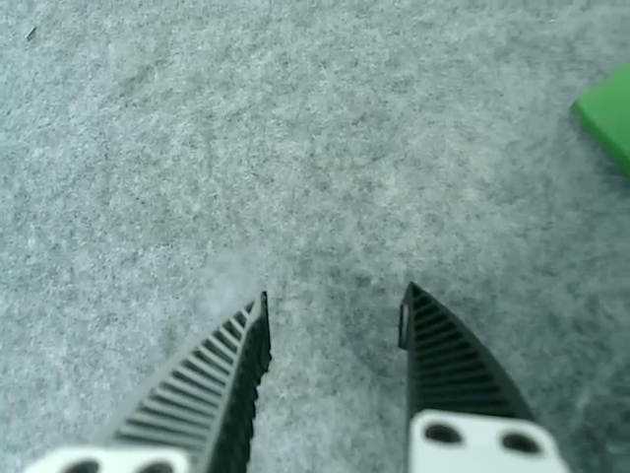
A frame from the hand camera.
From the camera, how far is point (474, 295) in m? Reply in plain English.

0.131 m.

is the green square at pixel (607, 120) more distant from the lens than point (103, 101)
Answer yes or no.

no

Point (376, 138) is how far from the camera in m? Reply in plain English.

The camera is 0.149 m from point (376, 138).

